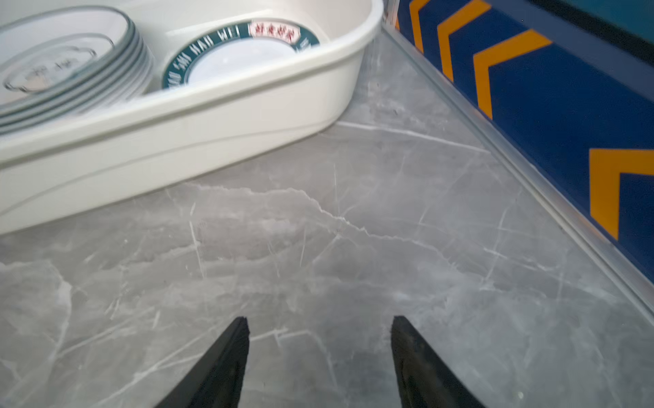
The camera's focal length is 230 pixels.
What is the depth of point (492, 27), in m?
0.266
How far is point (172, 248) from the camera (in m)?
0.188
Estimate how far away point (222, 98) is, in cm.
14.9
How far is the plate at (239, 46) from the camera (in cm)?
27.8
